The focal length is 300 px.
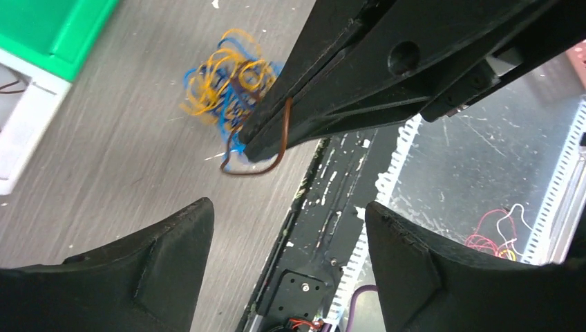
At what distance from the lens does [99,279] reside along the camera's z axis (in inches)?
2.43

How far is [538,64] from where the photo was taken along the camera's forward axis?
9.4 cm

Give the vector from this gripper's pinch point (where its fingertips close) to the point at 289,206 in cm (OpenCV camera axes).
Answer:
(-0.1, 3.4, 25.3)

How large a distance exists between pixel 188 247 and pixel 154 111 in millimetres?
270

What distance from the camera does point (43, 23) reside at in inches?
11.56

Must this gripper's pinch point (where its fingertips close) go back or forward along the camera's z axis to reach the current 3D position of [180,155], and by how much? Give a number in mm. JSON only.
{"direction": "forward", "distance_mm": 201}

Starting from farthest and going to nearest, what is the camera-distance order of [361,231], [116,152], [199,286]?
1. [361,231]
2. [116,152]
3. [199,286]

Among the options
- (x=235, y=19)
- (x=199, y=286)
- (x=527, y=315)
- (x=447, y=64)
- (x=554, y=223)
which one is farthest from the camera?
(x=554, y=223)

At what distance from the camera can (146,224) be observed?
345 millimetres

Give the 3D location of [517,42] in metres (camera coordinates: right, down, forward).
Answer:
(0.070, -0.039, 0.093)

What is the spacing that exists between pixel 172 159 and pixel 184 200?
5.1cm

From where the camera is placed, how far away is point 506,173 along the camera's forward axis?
0.528 m

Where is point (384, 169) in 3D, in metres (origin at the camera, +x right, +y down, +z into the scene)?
(0.136, 0.003, 0.443)

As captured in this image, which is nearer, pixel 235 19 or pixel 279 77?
pixel 279 77

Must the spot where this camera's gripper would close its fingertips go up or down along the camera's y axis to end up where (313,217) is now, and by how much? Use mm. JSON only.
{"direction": "down", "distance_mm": 51}

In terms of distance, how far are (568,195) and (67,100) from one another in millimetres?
849

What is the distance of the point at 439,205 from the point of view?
1.586ft

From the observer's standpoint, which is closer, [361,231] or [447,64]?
[447,64]

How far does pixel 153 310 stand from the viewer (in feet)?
0.278

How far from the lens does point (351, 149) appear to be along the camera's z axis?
0.425m

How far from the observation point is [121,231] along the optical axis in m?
0.337

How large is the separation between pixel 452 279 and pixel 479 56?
0.062 metres

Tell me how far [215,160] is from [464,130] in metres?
0.400

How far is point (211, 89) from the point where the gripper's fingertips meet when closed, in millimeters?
252

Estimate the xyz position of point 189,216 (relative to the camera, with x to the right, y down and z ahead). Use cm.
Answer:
(-4.0, 1.9, 11.6)

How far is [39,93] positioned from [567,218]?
87.1cm

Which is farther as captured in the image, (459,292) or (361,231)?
(361,231)
